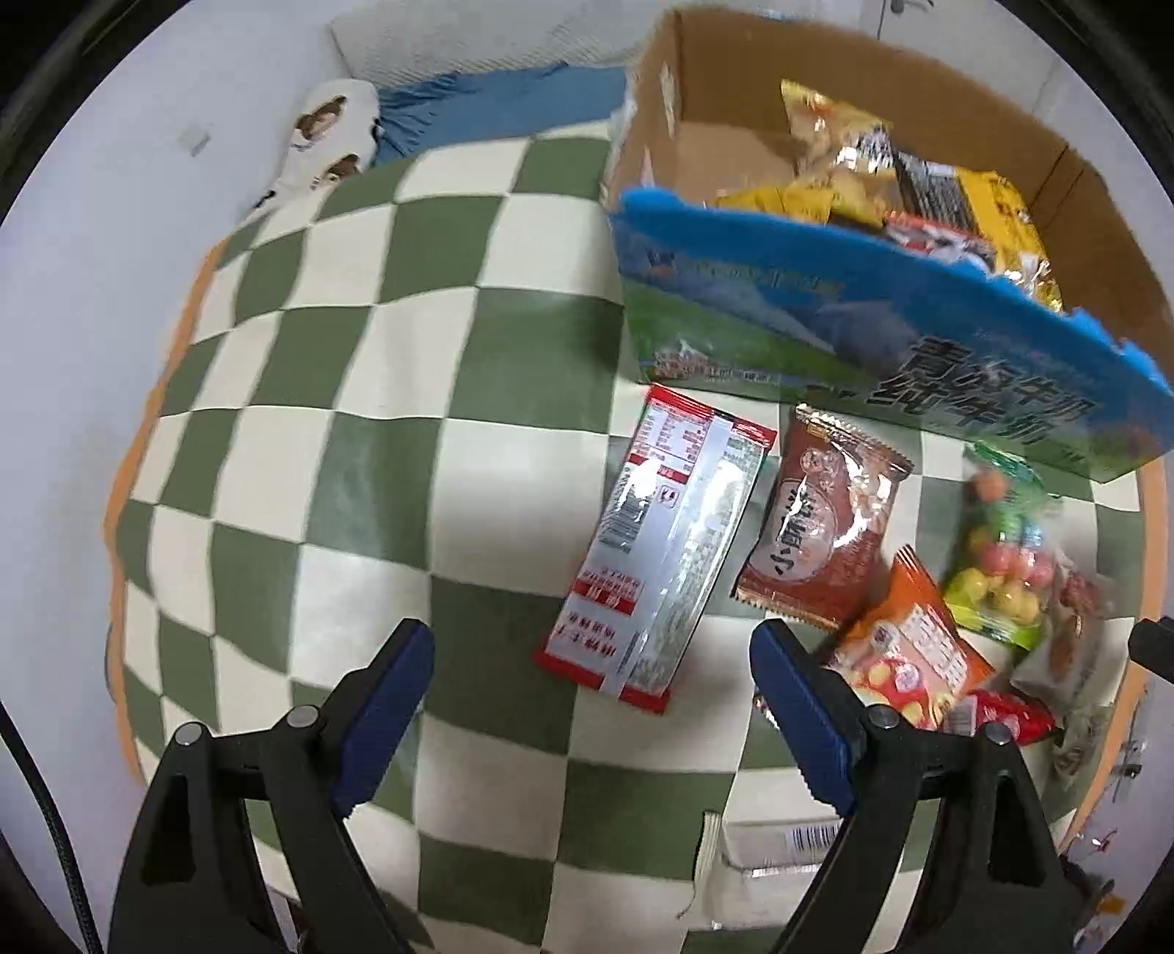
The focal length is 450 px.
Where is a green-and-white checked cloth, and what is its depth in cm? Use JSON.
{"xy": [366, 439], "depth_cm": 19.1}
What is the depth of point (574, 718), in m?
0.162
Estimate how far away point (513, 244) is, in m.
0.196
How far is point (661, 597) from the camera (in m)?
0.163
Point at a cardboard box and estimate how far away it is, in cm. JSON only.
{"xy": [866, 344], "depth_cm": 10.9}
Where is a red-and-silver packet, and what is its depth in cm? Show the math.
Position in the image: (660, 551)
Edges: (598, 526), (716, 574)
Span in the image = sqrt((716 - 598)^2 + (574 - 526)^2) = 127 px
Physical span ≈ 4.9 cm
Distance = focal length * physical span / span in the image = 450 * 4.9 / 127 = 17.4 cm
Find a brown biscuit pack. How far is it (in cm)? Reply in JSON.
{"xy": [821, 529], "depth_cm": 15.9}
